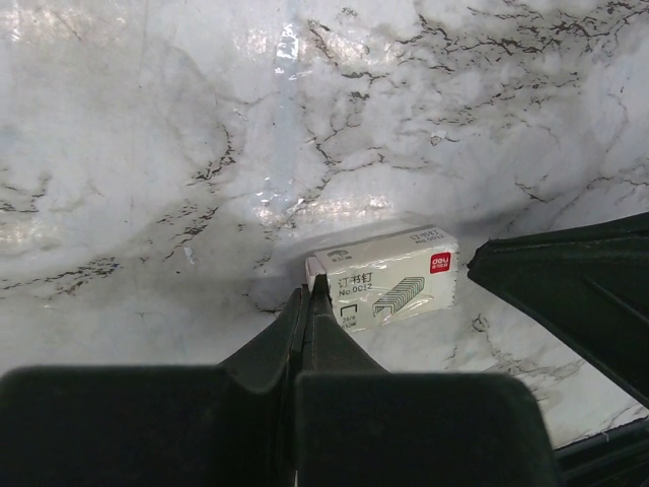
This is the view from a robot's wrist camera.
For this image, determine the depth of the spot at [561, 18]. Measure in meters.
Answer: about 0.156 meters
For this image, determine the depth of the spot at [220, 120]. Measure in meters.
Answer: about 0.123 meters
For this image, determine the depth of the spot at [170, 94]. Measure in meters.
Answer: about 0.115 meters
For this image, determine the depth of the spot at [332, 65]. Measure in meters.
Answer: about 0.129 meters
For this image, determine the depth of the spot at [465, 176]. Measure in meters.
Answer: about 0.166 meters
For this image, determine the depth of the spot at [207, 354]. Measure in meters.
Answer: about 0.151 meters
